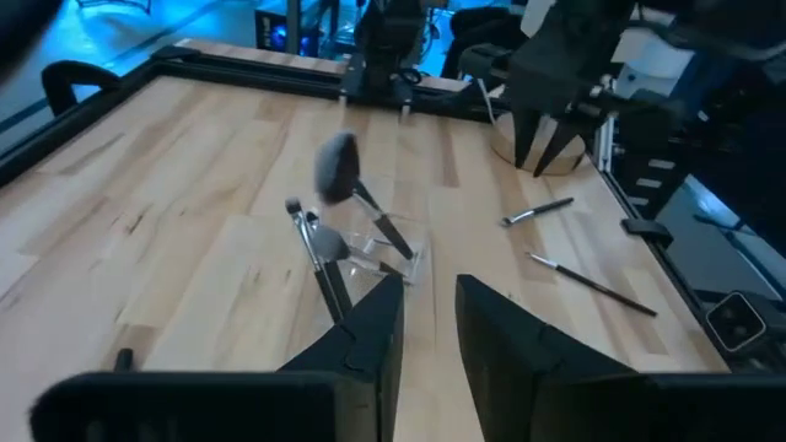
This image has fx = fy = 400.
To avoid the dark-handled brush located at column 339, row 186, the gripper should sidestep right.
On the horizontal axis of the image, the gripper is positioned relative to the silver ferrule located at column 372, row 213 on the right.
